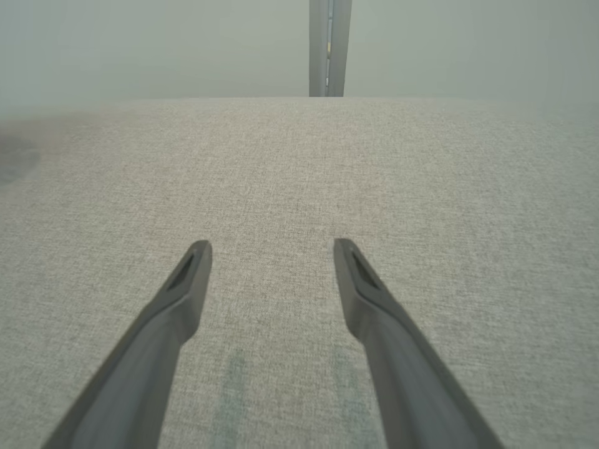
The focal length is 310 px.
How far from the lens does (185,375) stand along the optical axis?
0.449 ft

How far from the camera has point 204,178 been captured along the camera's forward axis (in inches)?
9.34

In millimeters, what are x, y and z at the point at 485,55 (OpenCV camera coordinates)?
(343, -313, 603)

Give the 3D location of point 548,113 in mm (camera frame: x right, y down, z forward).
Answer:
(247, -111, 330)

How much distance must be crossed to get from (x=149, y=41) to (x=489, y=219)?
28.25 inches

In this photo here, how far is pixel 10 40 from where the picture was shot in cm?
62.4

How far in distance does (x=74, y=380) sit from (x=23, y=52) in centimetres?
90.1

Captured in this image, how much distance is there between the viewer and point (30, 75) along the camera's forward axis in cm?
67.7

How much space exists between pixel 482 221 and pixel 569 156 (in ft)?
0.417

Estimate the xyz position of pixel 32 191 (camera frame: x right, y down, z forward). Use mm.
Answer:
(-225, -28, 231)

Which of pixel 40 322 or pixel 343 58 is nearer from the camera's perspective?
pixel 40 322

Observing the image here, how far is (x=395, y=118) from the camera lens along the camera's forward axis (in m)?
0.318

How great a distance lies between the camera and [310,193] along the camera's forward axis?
22.3cm

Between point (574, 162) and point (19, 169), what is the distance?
480 mm

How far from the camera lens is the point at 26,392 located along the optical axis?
0.425ft

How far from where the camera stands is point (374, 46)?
60.8 centimetres

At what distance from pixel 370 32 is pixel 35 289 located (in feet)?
2.149

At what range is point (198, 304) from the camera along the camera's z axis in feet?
0.281

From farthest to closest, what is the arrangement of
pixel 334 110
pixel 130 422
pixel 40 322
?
pixel 334 110 > pixel 40 322 > pixel 130 422

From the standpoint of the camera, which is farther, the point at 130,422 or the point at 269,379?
the point at 269,379

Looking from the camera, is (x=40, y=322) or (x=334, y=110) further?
(x=334, y=110)

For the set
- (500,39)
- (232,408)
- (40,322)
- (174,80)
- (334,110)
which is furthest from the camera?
(174,80)

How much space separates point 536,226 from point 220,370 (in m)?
0.203
